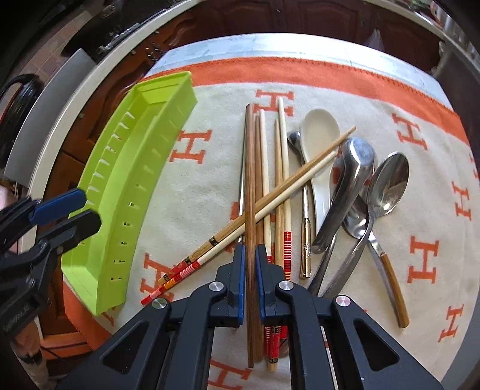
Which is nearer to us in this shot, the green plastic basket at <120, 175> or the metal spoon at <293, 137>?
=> That's the metal spoon.
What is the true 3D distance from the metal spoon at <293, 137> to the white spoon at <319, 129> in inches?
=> The distance is about 1.1 in.
